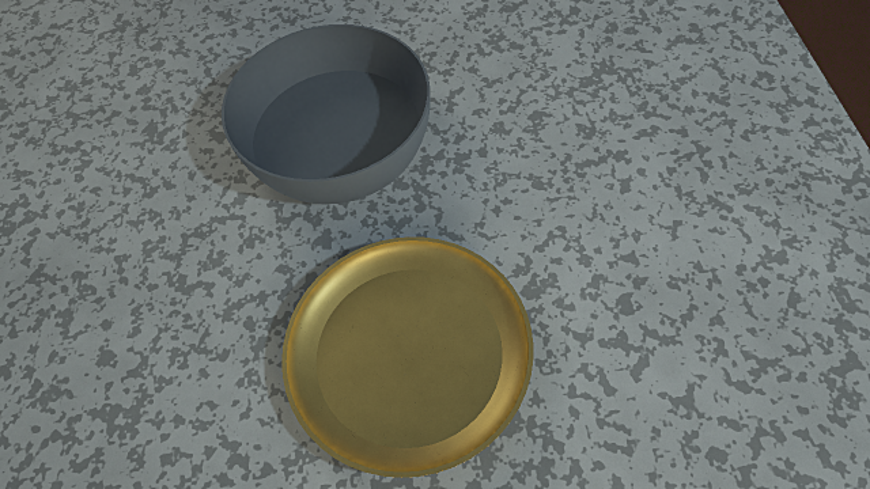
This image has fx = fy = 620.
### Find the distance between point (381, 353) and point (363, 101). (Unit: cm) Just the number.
20.4

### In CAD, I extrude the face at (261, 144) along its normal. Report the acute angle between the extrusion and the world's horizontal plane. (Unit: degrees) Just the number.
90

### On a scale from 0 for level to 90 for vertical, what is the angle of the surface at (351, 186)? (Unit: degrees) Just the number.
81

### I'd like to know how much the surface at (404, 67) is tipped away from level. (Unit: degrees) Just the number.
78

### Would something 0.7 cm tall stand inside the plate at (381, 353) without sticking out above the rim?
yep

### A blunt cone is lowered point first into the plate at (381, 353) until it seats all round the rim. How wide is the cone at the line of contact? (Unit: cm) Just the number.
14.0

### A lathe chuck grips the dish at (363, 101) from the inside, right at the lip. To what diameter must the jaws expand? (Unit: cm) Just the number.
14.1

